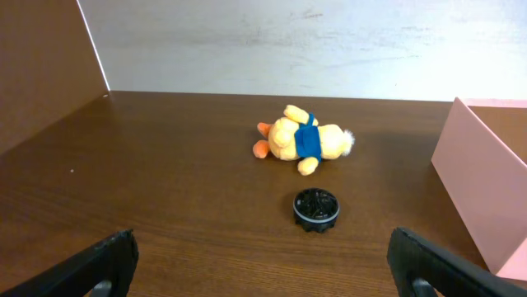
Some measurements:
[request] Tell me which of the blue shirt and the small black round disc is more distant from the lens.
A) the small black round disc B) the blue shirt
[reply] B
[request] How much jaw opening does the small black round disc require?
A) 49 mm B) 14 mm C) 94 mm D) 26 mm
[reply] A
